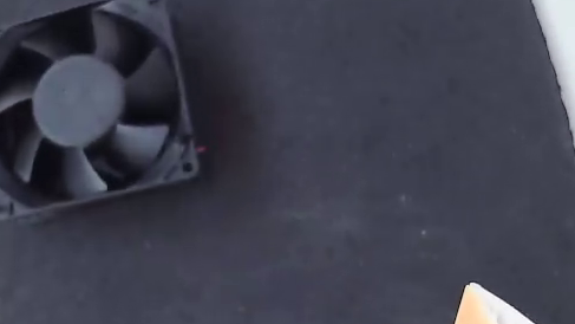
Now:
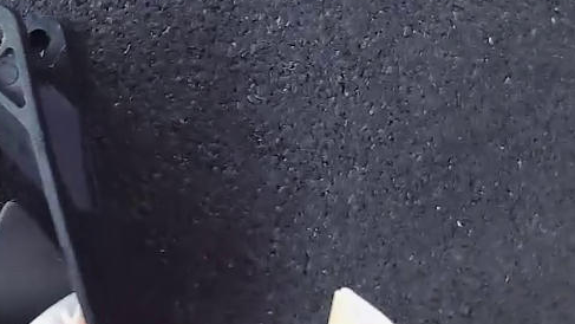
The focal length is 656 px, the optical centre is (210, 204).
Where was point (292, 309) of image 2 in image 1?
[272, 121]
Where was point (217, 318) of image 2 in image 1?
[242, 127]
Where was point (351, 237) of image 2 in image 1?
[292, 90]
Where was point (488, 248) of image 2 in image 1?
[353, 92]
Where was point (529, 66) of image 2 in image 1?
[357, 22]
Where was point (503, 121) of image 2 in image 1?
[348, 43]
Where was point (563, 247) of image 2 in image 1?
[391, 91]
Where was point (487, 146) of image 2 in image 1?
[343, 52]
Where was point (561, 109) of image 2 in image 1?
[375, 36]
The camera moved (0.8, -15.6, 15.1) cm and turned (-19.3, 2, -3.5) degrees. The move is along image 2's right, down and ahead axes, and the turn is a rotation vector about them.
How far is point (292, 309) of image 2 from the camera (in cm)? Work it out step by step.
In image 1: (272, 121)
Lens distortion: small
With the camera's turn undone = (272, 121) rotated by (19.3, -2, 3.5) degrees = (267, -119)
Shift in y = -119 - 309 = -428 px
Pixels from centre = -119 - 204 = -323 px
Depth = (focal length · move down - pixels from centre · move ahead) / shift = (656 · (-15.6) - (-323) · 15.1) / (-428) = (-10233.6 - (-4877.3)) / (-428) = -5356.3 / (-428) = 12.5 cm
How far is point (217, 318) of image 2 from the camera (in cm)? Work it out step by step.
In image 1: (242, 127)
Lens distortion: small
With the camera's turn undone = (242, 127) rotated by (19.3, -2, 3.5) degrees = (233, -114)
Shift in y = -114 - 318 = -432 px
Pixels from centre = -114 - 204 = -318 px
Depth = (focal length · move down - pixels from centre · move ahead) / shift = (656 · (-15.6) - (-318) · 15.1) / (-432) = (-10233.6 - (-4801.8)) / (-432) = -5431.8 / (-432) = 12.6 cm
